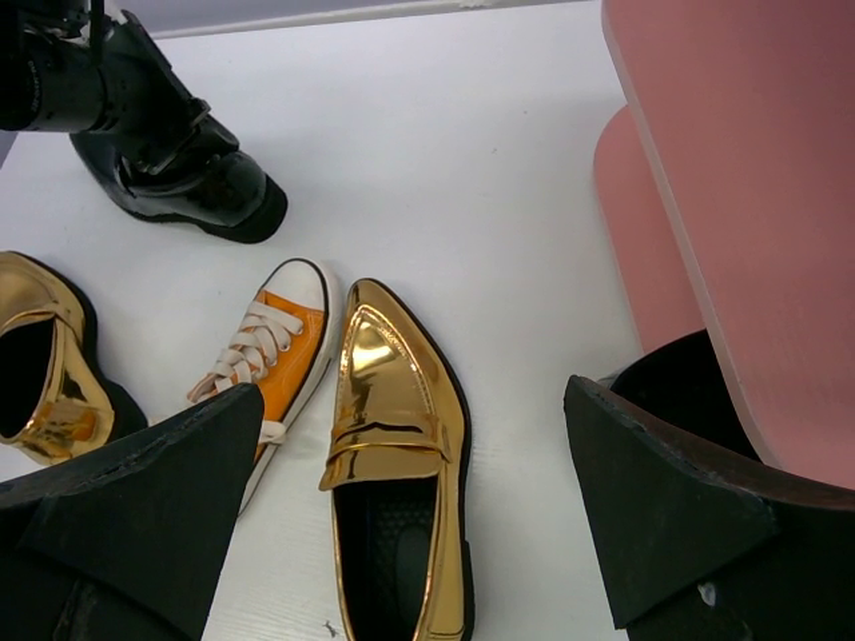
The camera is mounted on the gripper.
1. What's the approach-axis offset to the shiny gold loafer at pixel (398, 450) from the fingertips?
roughly 7.9 cm
2. In this wrist-cam shot, is the orange sneaker on the left or the right side of the fingers?
left
3. The glossy black shoe at pixel (221, 192), relative to the gripper: left side or right side?
left
